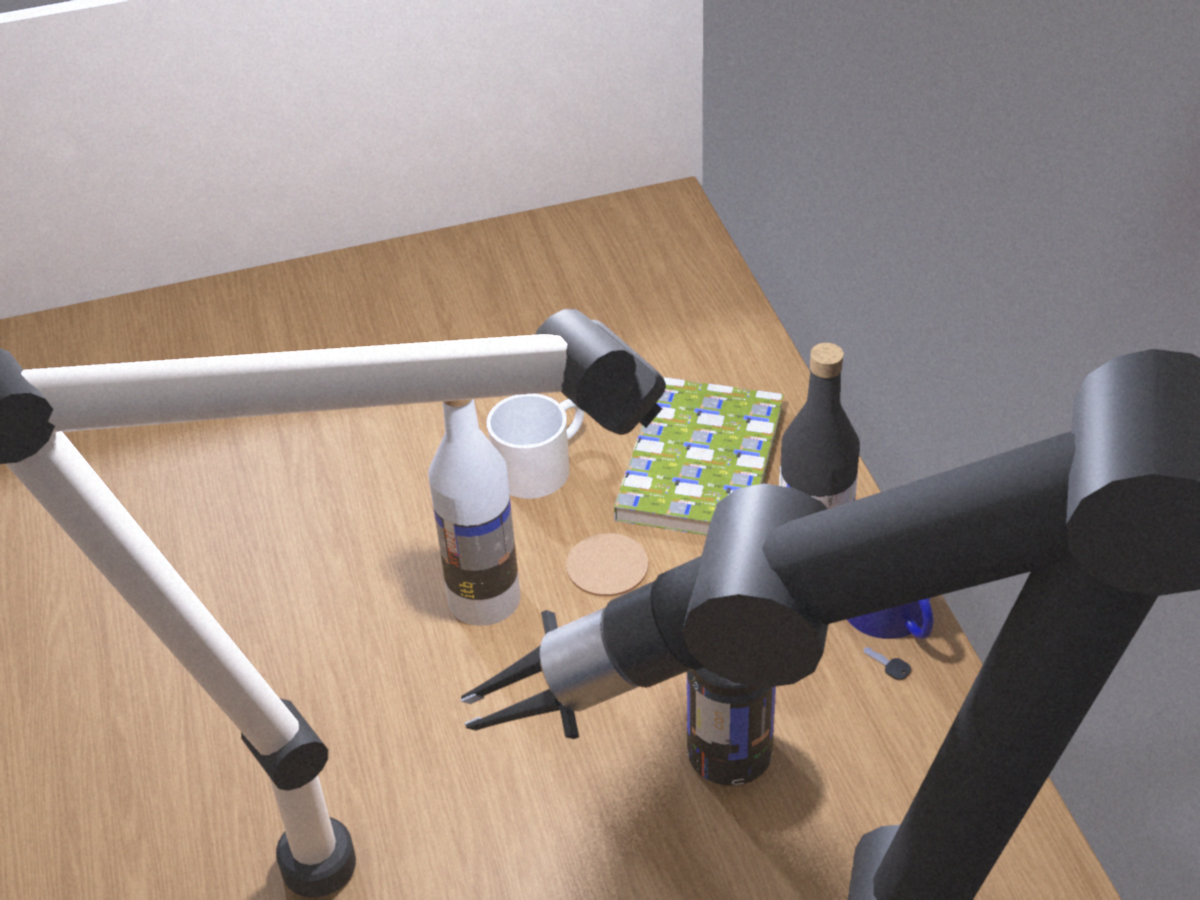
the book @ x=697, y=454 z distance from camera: 1.9 meters
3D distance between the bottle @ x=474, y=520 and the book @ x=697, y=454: 0.3 meters
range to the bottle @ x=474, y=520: 1.6 meters
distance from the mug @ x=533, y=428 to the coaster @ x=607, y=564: 0.2 meters
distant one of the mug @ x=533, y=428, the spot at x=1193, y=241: the spot at x=1193, y=241
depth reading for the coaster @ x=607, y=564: 1.8 meters
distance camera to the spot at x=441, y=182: 2.2 meters
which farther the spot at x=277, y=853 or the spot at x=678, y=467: the spot at x=678, y=467
